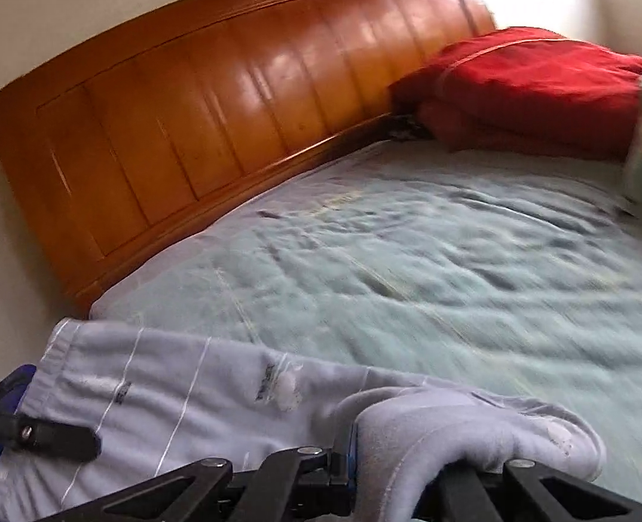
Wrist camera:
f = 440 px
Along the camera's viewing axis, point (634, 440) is 0.213 m out.
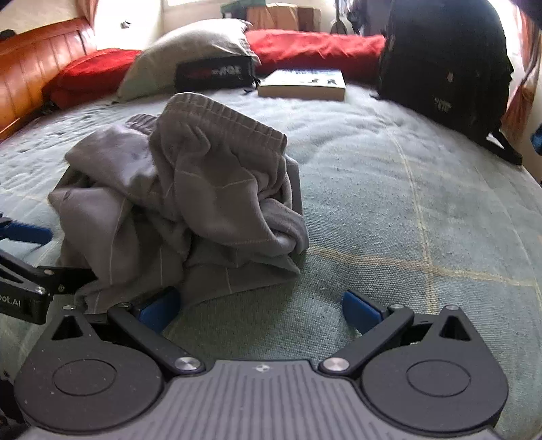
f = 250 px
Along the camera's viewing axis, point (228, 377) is 0.052 m out.
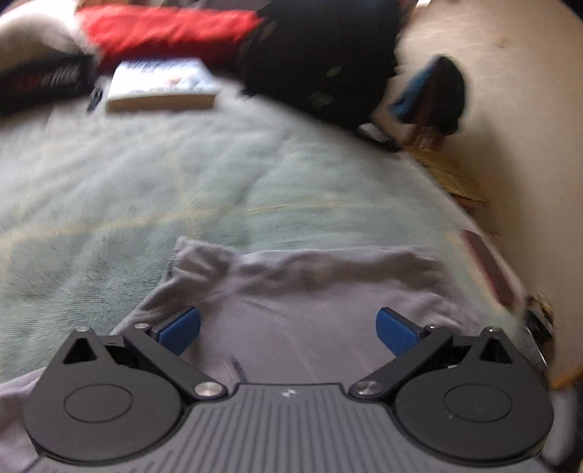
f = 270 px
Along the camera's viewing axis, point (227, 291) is 0.167 m out.
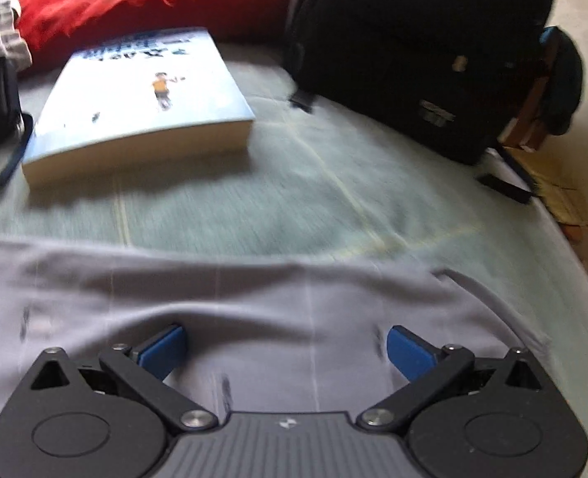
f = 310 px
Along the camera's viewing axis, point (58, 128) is 0.179 m out.
